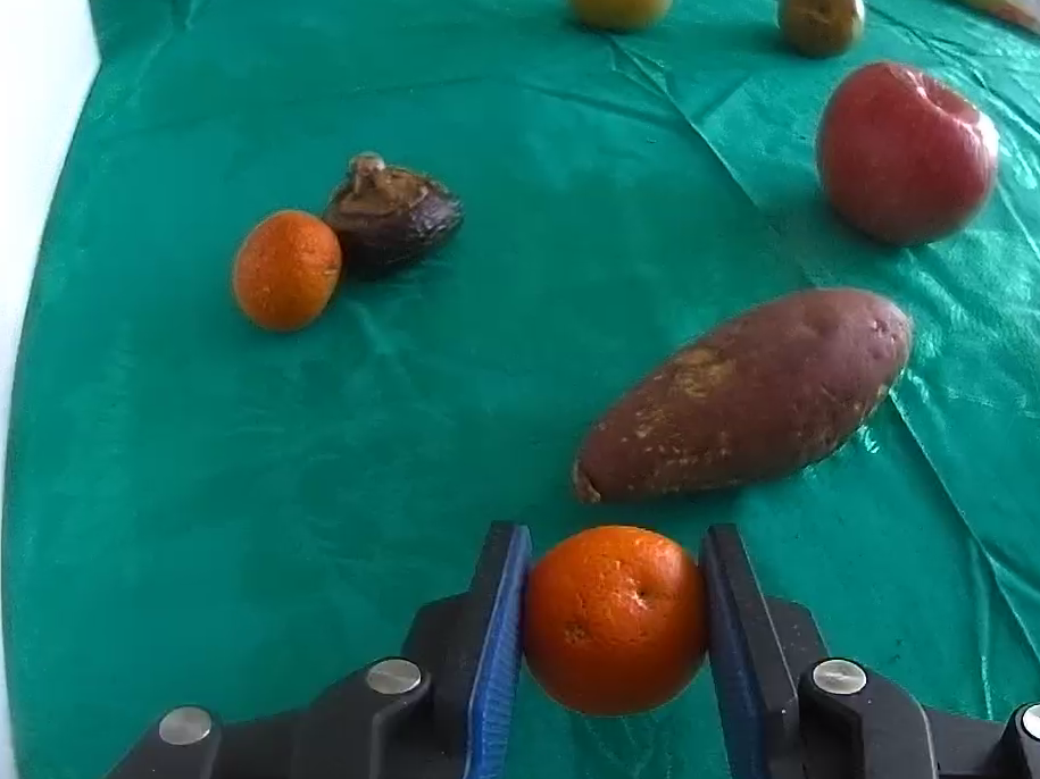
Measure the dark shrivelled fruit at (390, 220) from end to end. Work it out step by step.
Physical size ~ 3.6 cm
Endpoints: (357, 281), (417, 171)
Size in pixels = sqrt((417 - 357)**2 + (281 - 171)**2) = 125 px
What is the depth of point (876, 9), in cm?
43.7
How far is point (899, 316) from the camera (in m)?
0.164
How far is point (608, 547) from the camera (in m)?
0.108
